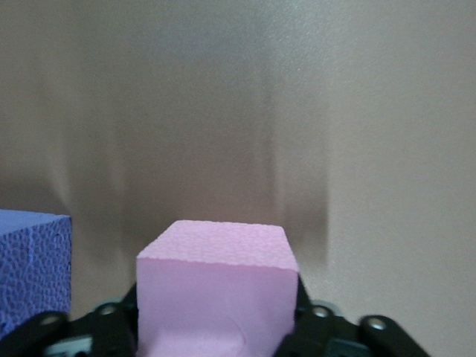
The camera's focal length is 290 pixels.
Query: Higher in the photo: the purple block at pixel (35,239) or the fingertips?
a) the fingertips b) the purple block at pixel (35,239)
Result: b
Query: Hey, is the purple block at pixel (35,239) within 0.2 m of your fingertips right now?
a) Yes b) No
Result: a
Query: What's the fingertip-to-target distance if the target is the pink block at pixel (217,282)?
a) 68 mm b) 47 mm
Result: a
